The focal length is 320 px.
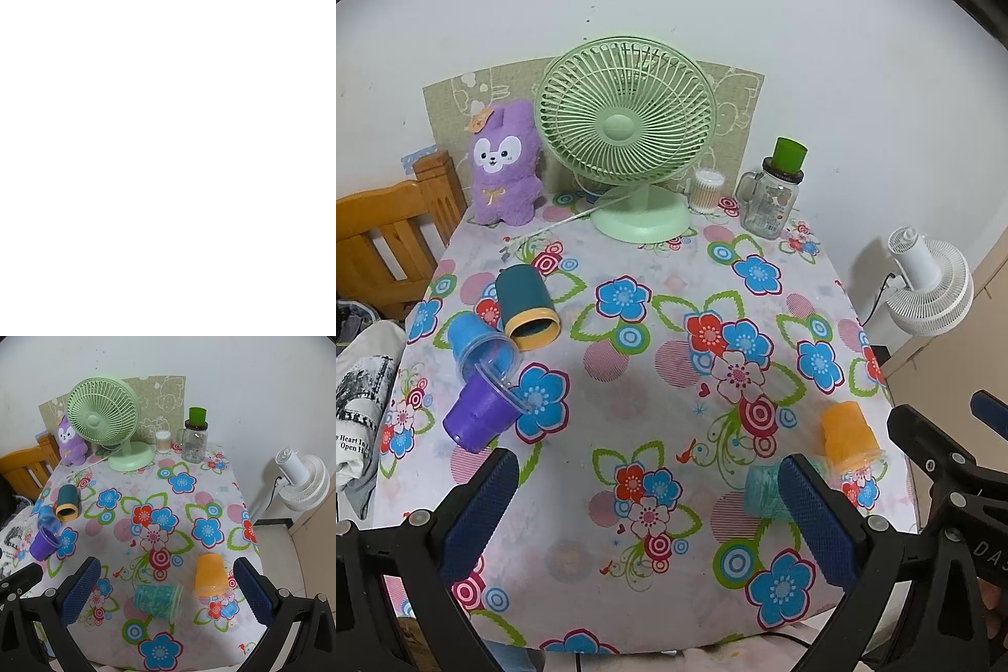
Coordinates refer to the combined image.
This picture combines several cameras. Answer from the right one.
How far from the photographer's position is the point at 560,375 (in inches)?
13.86

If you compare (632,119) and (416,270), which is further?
(416,270)

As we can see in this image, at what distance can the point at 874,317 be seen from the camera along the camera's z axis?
1.09 meters

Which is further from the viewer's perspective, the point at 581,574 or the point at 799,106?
the point at 799,106

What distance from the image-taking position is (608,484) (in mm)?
291

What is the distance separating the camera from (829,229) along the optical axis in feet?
2.38

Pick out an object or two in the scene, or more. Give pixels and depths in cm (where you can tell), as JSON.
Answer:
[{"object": "green desk fan", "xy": [627, 135], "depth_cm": 30.6}, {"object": "purple plush toy", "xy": [506, 165], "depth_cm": 41.2}, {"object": "purple cup", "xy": [480, 410], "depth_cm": 25.7}, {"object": "cotton swab jar", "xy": [706, 191], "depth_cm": 53.2}, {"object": "wooden chair", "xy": [369, 244]}, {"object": "orange cup", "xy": [847, 434], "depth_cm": 30.7}]

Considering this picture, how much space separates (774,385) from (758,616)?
280 millimetres

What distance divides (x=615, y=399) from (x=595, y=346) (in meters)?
0.07

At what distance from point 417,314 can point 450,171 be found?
0.29 m

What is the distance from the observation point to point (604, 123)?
291mm

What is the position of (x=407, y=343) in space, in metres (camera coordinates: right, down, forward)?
(-0.375, 0.003, 0.338)

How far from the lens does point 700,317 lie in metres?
0.43

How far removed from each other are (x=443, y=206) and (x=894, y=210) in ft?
3.53

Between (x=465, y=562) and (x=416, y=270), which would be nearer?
(x=465, y=562)

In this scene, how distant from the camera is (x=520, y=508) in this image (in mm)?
261

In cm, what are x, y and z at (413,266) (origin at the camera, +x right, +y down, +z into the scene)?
(-63.3, -18.8, 58.2)

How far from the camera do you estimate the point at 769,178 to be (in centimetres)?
46.6
